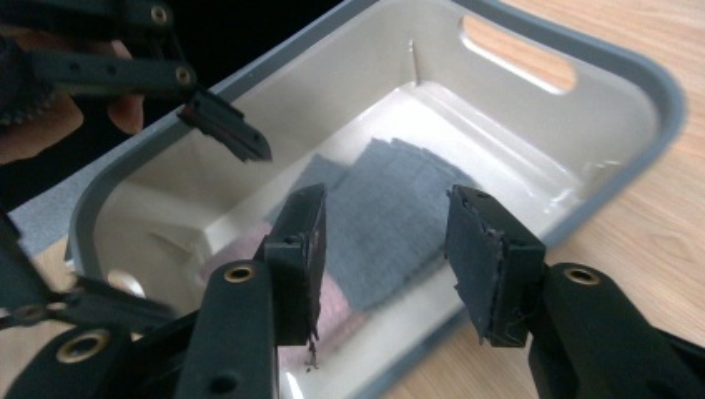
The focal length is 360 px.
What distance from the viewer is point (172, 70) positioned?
0.141 m

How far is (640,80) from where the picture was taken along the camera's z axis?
0.508ft

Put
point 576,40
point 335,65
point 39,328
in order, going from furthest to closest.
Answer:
point 39,328
point 335,65
point 576,40

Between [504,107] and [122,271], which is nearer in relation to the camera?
[122,271]

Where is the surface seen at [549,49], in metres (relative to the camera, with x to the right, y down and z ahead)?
(0.102, -0.078, 0.186)

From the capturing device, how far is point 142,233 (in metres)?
0.237

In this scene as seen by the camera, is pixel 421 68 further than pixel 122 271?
Yes

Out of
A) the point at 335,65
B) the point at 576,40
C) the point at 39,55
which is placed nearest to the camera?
the point at 39,55

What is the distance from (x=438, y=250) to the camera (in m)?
0.205

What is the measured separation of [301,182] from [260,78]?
72 millimetres

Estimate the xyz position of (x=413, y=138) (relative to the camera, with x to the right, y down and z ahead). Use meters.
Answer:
(0.046, -0.046, 0.274)

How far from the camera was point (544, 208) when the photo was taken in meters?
0.221

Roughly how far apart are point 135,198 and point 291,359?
14.2 cm

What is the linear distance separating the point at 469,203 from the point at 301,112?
0.199 metres

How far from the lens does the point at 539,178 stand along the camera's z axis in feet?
0.759

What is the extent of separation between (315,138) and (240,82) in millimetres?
77

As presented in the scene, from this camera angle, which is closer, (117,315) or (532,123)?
(117,315)

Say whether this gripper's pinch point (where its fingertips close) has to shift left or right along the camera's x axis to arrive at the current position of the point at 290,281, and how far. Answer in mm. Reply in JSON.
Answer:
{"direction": "left", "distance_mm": 22}

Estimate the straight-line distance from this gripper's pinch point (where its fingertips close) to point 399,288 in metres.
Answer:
0.101

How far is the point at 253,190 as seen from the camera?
28.5 cm

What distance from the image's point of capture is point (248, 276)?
69 millimetres

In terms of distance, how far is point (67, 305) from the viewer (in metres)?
0.119

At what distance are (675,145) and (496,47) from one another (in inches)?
5.02

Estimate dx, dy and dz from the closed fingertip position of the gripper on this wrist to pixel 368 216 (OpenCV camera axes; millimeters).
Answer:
(1, 4, 112)

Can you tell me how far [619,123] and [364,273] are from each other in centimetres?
14.9

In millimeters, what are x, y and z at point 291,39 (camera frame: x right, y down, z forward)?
(-39, -104, 235)

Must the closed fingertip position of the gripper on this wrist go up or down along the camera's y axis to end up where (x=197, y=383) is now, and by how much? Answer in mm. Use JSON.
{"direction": "down", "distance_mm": 18}
